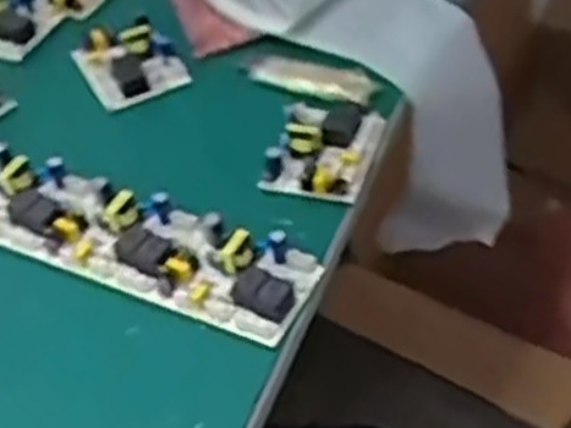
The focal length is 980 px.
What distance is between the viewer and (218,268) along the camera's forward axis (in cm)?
57.8

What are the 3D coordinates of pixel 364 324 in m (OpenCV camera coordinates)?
(0.099, 0.138, 1.226)

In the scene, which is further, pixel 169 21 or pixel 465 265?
pixel 465 265

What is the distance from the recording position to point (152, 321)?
570mm

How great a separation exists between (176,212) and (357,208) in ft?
0.380

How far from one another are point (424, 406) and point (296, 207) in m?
0.832

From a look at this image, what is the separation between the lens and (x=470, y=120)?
0.843m

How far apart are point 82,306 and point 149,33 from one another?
24.7 cm

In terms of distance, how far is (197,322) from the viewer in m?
0.559

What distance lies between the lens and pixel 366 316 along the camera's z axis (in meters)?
1.236

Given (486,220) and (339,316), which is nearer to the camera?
(486,220)

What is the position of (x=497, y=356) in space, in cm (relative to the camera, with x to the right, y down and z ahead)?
(26.8, 18.1, 123.4)

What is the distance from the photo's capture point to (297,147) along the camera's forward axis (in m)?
0.649

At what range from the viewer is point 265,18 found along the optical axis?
0.766 m

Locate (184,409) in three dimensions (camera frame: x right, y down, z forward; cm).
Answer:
(-5.4, 10.4, 52.7)

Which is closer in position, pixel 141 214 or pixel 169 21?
pixel 141 214

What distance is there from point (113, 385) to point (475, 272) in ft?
3.496

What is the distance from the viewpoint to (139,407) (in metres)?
0.537

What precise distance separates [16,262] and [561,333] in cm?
112.9

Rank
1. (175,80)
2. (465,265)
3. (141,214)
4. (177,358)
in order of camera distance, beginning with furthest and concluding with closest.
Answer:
(465,265), (175,80), (141,214), (177,358)

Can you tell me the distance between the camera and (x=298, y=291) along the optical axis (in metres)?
0.573

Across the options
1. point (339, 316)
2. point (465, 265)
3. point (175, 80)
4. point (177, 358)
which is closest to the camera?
point (177, 358)

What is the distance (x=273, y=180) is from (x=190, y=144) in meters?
0.082
